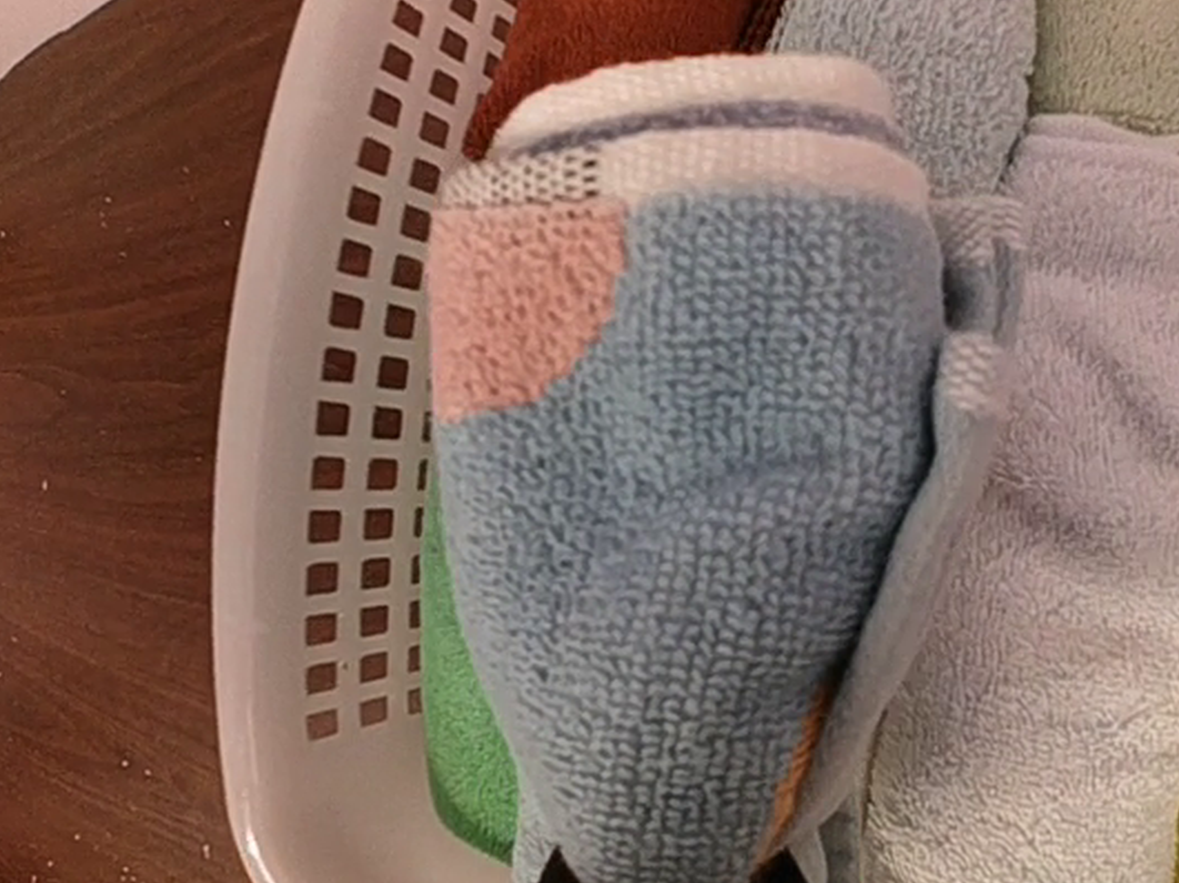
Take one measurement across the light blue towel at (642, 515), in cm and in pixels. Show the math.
True size ≈ 5.3 cm
Edge pixels: (447, 515), (960, 515)
Size in pixels = 960 − 447 = 513 px
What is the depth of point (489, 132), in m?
0.142
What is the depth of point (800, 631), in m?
0.068
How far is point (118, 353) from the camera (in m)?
0.286
